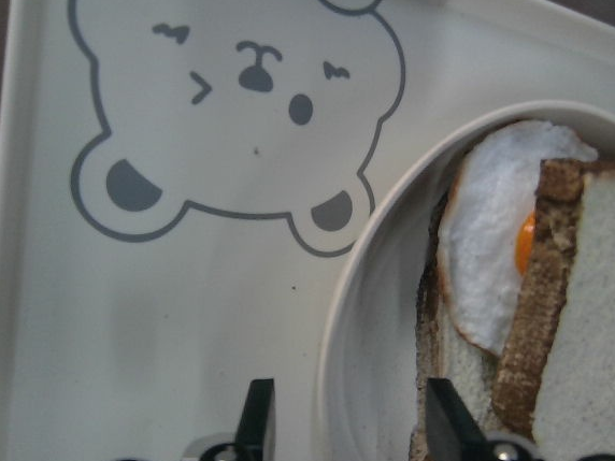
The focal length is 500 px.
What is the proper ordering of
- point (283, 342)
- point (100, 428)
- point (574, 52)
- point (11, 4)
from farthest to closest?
point (574, 52)
point (283, 342)
point (100, 428)
point (11, 4)

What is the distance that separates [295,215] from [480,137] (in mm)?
74

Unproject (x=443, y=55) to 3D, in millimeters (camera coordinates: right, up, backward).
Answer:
(54, 69, -197)

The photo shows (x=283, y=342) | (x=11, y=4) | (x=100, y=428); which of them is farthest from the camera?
(x=283, y=342)

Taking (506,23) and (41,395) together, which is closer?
(41,395)

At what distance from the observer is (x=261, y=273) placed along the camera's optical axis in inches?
7.17

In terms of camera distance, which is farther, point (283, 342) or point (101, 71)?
point (283, 342)

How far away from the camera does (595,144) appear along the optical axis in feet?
0.700

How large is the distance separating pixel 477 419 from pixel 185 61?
0.163 m

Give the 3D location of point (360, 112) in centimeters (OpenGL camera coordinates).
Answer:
(2.0, 4.4, -18.7)

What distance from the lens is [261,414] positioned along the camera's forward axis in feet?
0.436

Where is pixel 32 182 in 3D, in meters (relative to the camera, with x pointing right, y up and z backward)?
(-0.082, 0.014, -0.149)

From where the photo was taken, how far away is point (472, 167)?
0.582 ft

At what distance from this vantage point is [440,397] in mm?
142

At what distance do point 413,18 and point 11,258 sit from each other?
0.530ft

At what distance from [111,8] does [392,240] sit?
127 millimetres

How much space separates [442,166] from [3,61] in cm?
15.3

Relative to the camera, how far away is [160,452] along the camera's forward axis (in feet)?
0.574

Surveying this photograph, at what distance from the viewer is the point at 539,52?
0.214m

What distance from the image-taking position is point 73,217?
155 millimetres

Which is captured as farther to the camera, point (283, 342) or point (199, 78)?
point (283, 342)

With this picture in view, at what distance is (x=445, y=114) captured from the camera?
201 millimetres

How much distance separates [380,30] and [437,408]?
133mm
